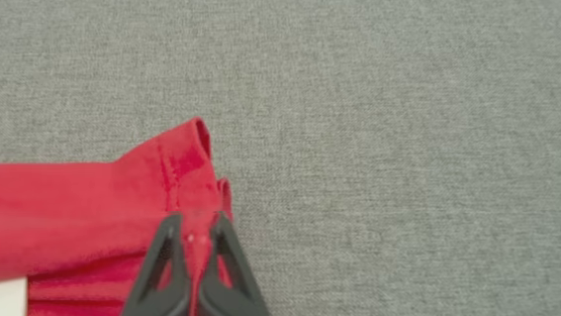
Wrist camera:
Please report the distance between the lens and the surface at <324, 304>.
15.2 cm.
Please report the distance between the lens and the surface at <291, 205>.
17.2 cm.
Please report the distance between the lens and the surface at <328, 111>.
20.2 cm.
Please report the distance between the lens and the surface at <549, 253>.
17.3 cm.
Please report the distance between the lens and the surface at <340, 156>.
18.8 cm.
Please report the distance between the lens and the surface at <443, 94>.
21.5 cm.
